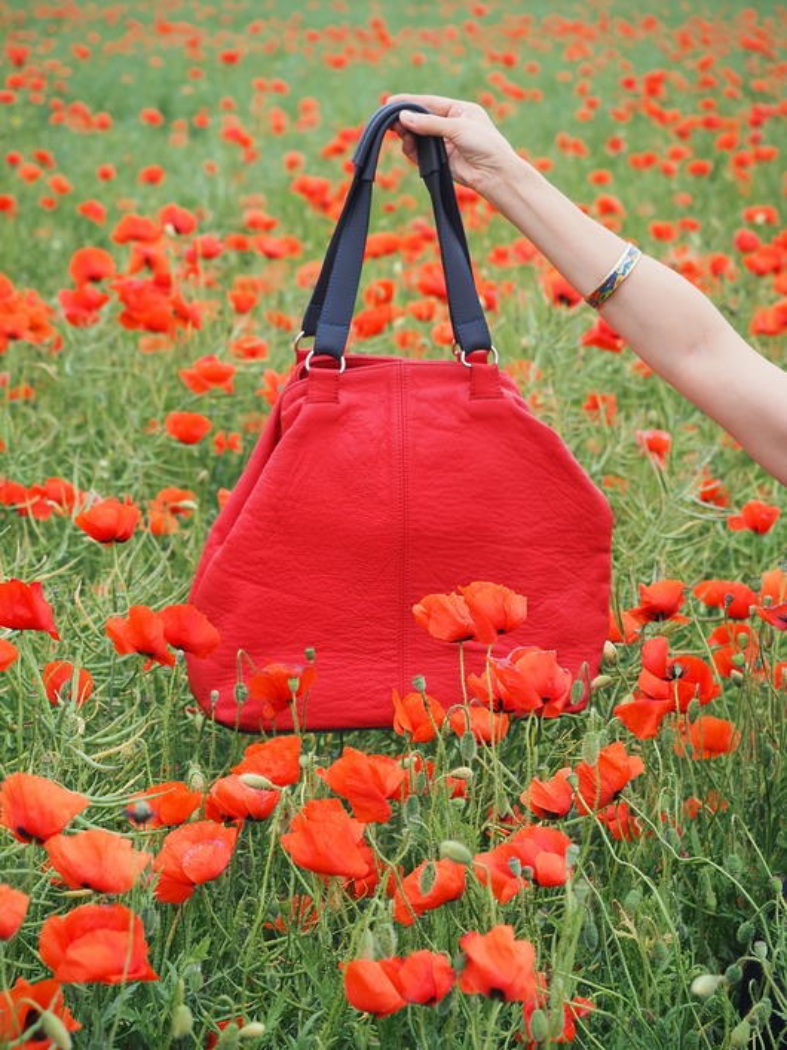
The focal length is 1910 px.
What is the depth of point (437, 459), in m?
1.668
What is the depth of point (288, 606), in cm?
167.0
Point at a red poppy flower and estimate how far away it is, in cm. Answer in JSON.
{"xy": [95, 946], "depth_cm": 123.8}
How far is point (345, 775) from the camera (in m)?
1.405
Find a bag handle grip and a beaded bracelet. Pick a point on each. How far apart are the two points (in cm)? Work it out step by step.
Bag handle grip: pixel (355, 239), depth ~ 167.8 cm
Beaded bracelet: pixel (615, 276), depth ~ 166.5 cm
Difference in the image plane ~ 23.0 cm
Depth difference = 167.8 - 166.5 = 1.3 cm
Distance = sqrt(difference in the image plane**2 + depth difference**2) = sqrt(23.0**2 + 1.3**2) = 23.0 cm
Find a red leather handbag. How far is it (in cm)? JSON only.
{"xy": [394, 505], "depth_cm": 166.7}
